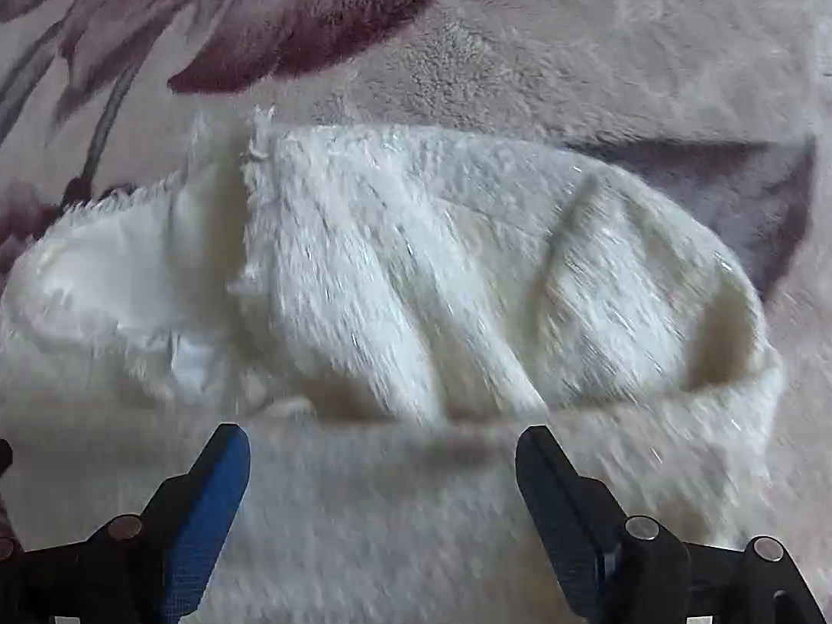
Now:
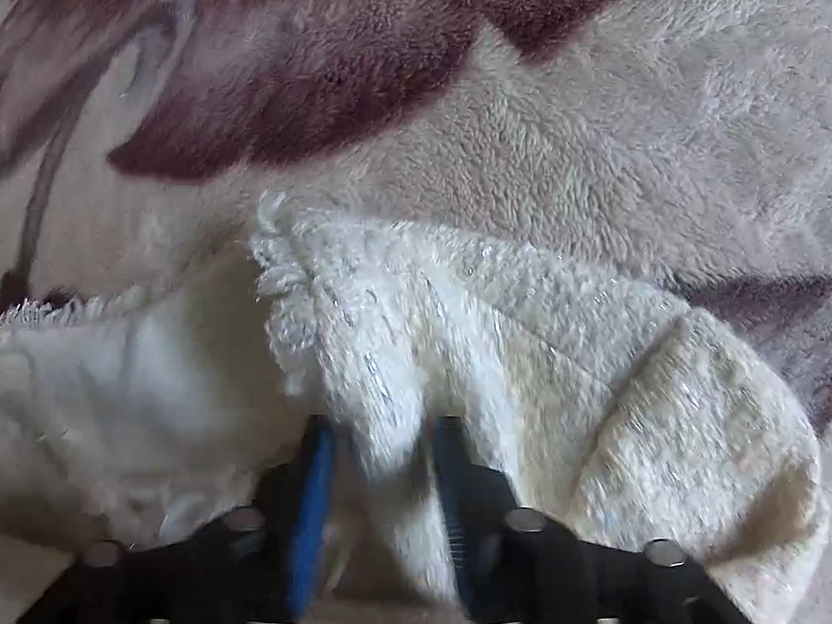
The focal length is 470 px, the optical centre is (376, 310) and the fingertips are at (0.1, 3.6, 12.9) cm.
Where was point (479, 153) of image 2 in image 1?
[436, 56]
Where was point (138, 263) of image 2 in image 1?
[185, 153]
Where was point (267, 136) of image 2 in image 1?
[287, 56]
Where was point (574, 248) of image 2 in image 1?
[509, 114]
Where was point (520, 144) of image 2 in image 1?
[467, 48]
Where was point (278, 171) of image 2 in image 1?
[294, 78]
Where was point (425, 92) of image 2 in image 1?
[400, 20]
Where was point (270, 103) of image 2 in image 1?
[291, 35]
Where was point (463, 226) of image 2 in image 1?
[424, 103]
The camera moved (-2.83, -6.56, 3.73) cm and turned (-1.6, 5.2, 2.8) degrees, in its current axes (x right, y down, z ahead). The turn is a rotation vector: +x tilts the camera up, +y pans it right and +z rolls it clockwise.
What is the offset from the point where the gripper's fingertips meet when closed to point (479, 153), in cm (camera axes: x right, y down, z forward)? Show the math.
Match in image 1: (436, 56)
Lens distortion: too large to triangulate
Depth by eye ≈ 14.0 cm
Right of the camera ≈ 3.2 cm
Down from the camera ≈ -5.0 cm
From the fingertips = (right, down, depth) − fingertips = (3.2, -5.0, 14.0) − (0.1, 3.6, 12.9) = (3.1, -8.6, 1.1) cm
If I closed now, would that point be between the fingertips? no
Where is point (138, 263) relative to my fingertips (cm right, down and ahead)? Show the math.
Match in image 1: (185, 153)
Lens distortion: too large to triangulate
Depth by eye ≈ 17.9 cm
Right of the camera ≈ -10.0 cm
Down from the camera ≈ -2.0 cm
From the fingertips = (right, down, depth) − fingertips = (-10.0, -2.0, 17.9) − (0.1, 3.6, 12.9) = (-10.1, -5.6, 5.0) cm
If I closed now, would that point be between the fingertips? no
